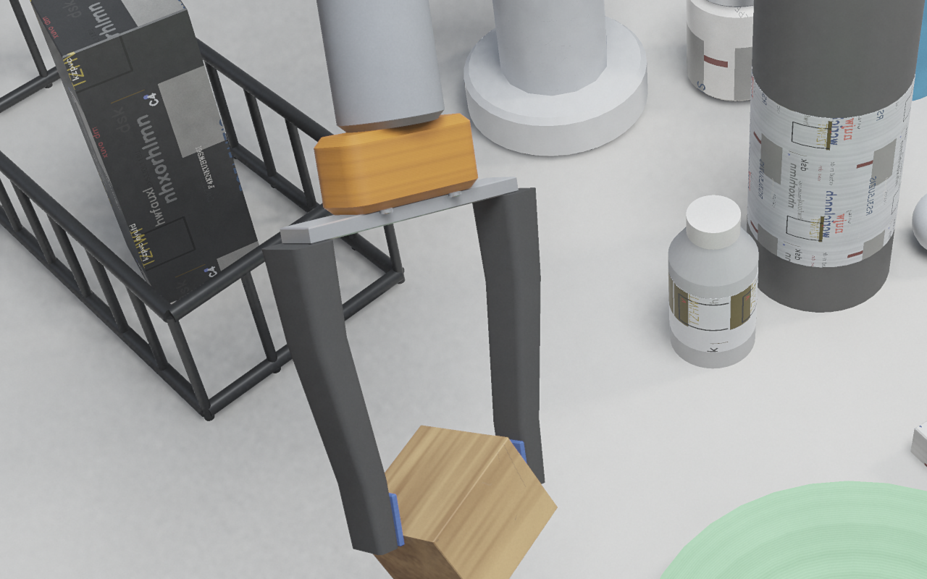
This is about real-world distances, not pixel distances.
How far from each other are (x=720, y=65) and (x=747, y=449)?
30.1cm

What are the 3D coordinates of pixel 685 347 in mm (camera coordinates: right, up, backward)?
(131, -34, -888)

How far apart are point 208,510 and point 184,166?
21.0 cm

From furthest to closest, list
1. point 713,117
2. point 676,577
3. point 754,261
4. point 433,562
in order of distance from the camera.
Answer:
point 713,117 → point 754,261 → point 676,577 → point 433,562

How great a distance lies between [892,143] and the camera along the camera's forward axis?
825 mm

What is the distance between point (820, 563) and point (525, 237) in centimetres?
30.3

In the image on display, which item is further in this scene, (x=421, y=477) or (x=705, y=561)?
(x=705, y=561)

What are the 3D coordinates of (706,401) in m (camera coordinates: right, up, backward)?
(0.142, -0.065, -0.875)

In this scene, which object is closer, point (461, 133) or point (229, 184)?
point (461, 133)

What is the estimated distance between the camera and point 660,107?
3.465 ft

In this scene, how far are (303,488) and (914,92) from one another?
0.50 meters

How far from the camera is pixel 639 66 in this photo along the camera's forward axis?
3.394ft

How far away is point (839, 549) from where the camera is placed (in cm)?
78.6

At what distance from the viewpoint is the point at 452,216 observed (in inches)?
39.59

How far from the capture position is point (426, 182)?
55.1cm

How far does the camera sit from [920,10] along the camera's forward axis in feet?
2.53

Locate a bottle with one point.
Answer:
[712,285]

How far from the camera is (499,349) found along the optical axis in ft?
1.96
